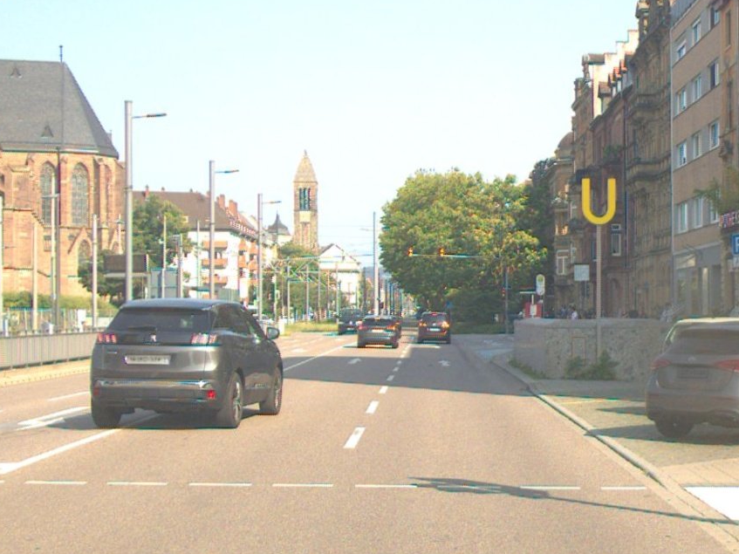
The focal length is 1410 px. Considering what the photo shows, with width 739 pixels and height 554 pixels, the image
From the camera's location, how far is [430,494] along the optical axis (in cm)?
1183

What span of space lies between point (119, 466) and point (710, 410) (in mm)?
6724

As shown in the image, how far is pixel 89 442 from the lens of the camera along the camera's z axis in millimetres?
16421

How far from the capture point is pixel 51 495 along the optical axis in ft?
38.4

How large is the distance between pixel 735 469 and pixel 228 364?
668 cm

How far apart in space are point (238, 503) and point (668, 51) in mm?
70251

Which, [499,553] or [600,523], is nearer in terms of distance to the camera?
[499,553]

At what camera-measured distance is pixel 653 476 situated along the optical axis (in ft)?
42.9

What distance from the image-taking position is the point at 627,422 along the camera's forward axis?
19.8 meters

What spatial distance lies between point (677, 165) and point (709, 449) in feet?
207

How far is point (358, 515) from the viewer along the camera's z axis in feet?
34.2

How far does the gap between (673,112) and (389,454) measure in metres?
65.4

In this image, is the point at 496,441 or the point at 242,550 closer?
the point at 242,550

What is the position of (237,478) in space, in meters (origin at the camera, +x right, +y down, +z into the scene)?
(-1.17, 1.73, 12.95)

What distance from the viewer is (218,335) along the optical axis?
17.9 meters

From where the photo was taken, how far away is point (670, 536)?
933 cm

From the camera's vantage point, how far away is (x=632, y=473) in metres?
13.3

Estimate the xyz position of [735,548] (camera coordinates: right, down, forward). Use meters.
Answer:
(2.34, 1.66, 8.82)

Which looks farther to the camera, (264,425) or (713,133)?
(713,133)

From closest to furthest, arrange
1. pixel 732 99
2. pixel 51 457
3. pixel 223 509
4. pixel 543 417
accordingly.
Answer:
pixel 223 509
pixel 51 457
pixel 543 417
pixel 732 99

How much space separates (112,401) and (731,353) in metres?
7.40

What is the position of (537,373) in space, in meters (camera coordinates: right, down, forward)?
(4.09, 2.26, 34.24)

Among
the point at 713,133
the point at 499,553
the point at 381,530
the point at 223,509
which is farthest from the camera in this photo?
the point at 713,133
